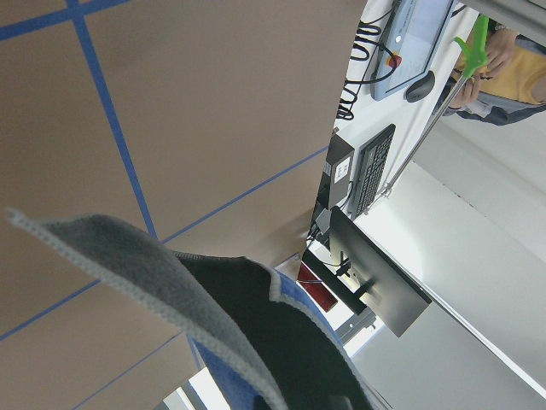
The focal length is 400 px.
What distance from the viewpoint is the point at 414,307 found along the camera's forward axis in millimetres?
976

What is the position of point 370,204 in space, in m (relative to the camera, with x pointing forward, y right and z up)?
(1.648, 0.403, 0.012)

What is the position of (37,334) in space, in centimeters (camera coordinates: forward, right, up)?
(60.4, -36.0, -19.4)

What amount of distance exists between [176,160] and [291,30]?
9.19 inches

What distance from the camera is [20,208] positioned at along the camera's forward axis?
0.435 meters

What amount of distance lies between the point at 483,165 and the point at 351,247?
66.47 inches

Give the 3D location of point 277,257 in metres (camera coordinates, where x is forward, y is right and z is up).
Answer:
(1.074, 0.011, -0.136)

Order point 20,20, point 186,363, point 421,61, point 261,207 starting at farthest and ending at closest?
1. point 186,363
2. point 421,61
3. point 261,207
4. point 20,20

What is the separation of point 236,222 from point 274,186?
10.3 cm

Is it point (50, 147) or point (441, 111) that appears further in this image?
point (441, 111)

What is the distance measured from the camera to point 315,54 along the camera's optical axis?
59.5 centimetres

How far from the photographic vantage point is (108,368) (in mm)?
844

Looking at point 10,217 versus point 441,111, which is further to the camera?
point 441,111

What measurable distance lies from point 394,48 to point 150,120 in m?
0.637

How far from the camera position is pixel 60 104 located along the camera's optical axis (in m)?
0.385

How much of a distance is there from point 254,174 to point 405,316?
63.9 cm

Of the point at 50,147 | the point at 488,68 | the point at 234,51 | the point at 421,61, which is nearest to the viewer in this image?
the point at 50,147

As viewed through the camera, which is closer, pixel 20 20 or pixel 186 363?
pixel 20 20

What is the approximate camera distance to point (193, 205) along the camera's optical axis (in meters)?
0.650

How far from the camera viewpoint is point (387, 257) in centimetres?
93.8

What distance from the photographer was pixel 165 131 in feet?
1.645

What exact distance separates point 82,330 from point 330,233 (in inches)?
27.03

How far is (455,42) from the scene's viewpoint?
114.5 centimetres
